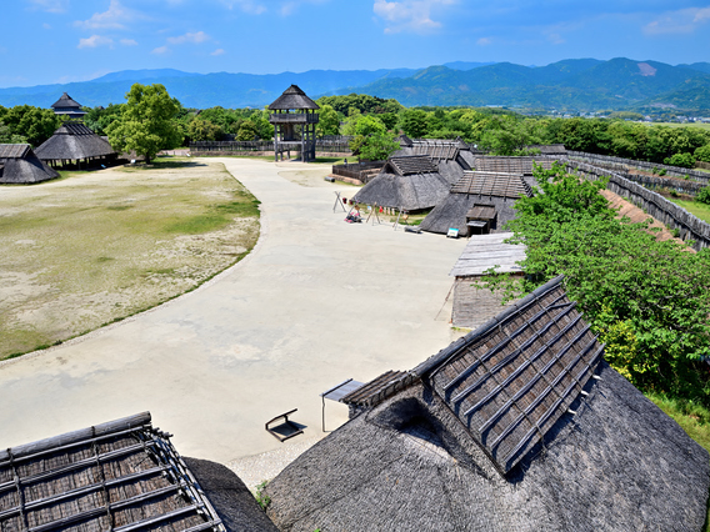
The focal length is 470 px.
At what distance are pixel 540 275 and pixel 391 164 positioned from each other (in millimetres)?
24337

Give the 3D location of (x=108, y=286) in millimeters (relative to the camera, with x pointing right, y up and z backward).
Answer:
(-11470, -957, -21443)

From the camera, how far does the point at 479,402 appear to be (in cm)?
691

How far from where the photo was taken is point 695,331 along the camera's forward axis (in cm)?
1183

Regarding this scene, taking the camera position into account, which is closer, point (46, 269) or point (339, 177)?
point (46, 269)

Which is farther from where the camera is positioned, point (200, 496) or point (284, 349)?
point (284, 349)

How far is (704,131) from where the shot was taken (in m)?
76.4

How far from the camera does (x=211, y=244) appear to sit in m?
28.6

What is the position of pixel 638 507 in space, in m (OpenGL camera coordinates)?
(4.41, -3.77, -7.41)

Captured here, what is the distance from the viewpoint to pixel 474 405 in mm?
6849

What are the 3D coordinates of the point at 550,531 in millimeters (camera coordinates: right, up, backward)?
(2679, -3644, -6486)

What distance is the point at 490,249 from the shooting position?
18.8m

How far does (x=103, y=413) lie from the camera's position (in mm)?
12215

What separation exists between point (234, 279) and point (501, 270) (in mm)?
12745

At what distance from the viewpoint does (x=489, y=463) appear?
265 inches

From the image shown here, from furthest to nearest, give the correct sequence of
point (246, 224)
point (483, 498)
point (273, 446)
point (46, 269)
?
1. point (246, 224)
2. point (46, 269)
3. point (273, 446)
4. point (483, 498)

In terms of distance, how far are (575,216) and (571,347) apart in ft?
37.3

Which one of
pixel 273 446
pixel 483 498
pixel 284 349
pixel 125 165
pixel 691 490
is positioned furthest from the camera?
pixel 125 165

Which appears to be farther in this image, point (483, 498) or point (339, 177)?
point (339, 177)

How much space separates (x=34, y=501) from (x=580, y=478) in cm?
742

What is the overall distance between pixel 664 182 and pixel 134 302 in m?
45.3

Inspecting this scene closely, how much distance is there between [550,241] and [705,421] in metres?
6.46

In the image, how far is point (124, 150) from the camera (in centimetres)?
6207
